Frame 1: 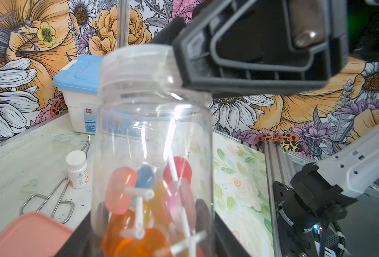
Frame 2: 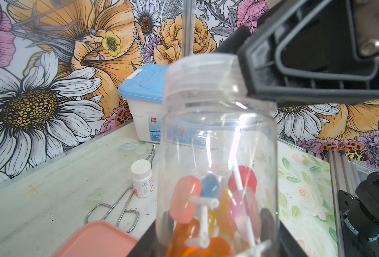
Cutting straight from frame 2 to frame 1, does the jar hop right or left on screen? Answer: left
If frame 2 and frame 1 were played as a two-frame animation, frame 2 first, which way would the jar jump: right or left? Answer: left
